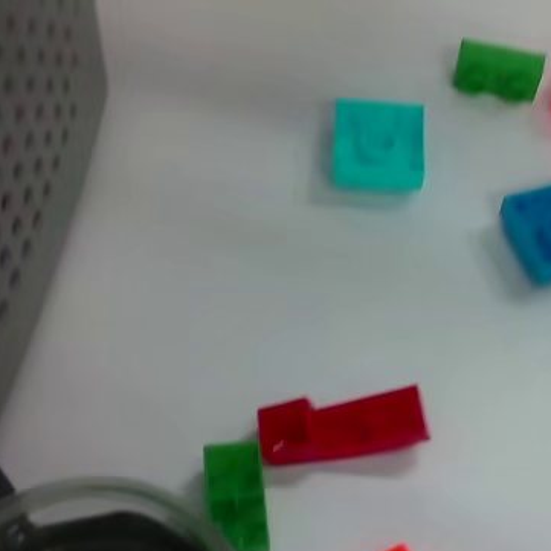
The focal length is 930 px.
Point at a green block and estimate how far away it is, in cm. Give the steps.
Pixel: (235, 498)
Edges: (207, 504), (265, 499)
Size in the image = sqrt((265 - 207)^2 + (504 - 499)^2) = 58 px
True size ≈ 1.6 cm
Depth = focal length * true size / size in the image = 930 * 1.6 / 58 = 25.7 cm
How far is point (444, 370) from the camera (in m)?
0.292
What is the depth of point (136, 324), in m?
0.290
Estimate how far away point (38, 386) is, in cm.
27.7
